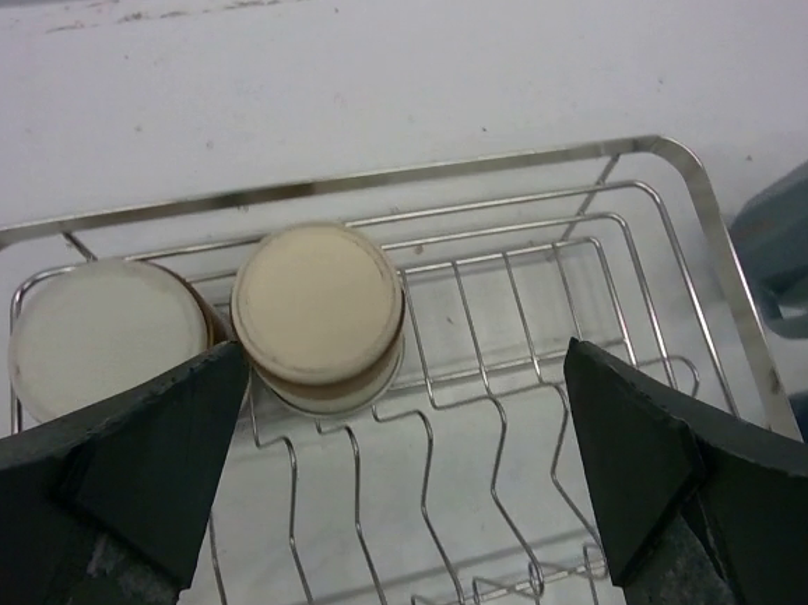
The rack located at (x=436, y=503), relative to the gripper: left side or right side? Confirmed: right.
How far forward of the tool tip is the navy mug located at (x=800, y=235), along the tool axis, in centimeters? 12.3 cm ahead.
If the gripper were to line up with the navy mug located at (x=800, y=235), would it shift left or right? Confirmed: right.
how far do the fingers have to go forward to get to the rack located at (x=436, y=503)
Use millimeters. Looks like 31 mm.
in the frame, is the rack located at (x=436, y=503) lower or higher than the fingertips The rack located at (x=436, y=503) is lower in the frame.
